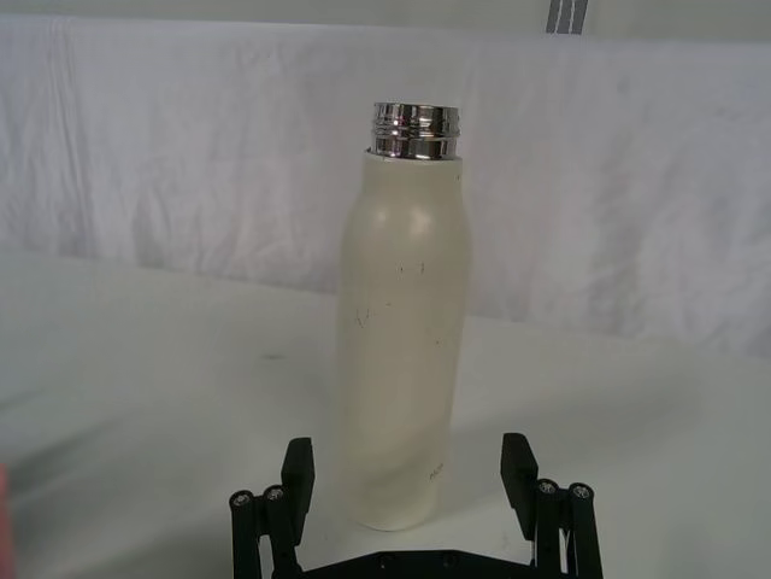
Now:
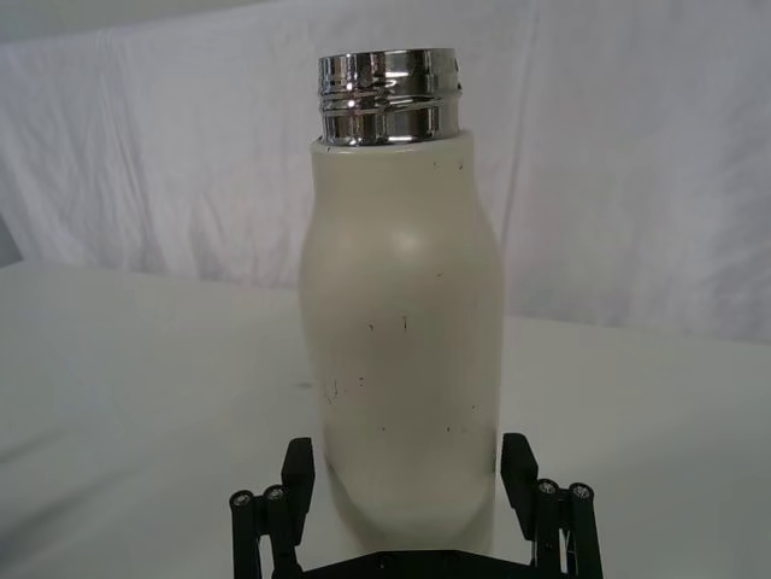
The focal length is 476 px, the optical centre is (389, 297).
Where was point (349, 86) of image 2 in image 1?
[396, 122]
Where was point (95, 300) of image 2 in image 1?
[30, 282]
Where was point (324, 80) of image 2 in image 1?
[380, 116]
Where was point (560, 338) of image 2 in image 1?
[476, 328]
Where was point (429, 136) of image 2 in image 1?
[440, 157]
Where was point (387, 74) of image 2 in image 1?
[421, 119]
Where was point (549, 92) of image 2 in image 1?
[476, 131]
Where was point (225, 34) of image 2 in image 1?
[194, 42]
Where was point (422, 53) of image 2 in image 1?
[442, 110]
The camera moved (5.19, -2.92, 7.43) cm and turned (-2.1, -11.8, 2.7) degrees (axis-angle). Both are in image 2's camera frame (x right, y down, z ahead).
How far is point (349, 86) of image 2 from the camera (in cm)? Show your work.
Same point in image 1: (396, 122)
Lens distortion: small
Without the rotation = (396, 122) rotated by (2.1, 11.8, -2.7) degrees = (487, 95)
Disparity in x = 487 - 349 = 138 px
Pixels from centre = 487 - 389 = 98 px
Depth = (focal length · move right - pixels from centre · move ahead) / disparity = (476 · 5.19 - 98 · 7.43) / 138 = (2470.44 - 728.14) / 138 = 1742.3 / 138 = 12.6 cm
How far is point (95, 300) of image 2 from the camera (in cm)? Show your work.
Same point in image 1: (30, 282)
Lens distortion: small
Without the rotation = (30, 282) rotated by (2.1, 11.8, -2.7) degrees = (164, 280)
Disparity in x = 164 - 95 = 69 px
Pixels from centre = 164 - 389 = -225 px
Depth = (focal length · move right - pixels from centre · move ahead) / disparity = (476 · 5.19 - (-225) · 7.43) / 69 = (2470.44 - (-1671.75)) / 69 = 4142.19 / 69 = 60.0 cm
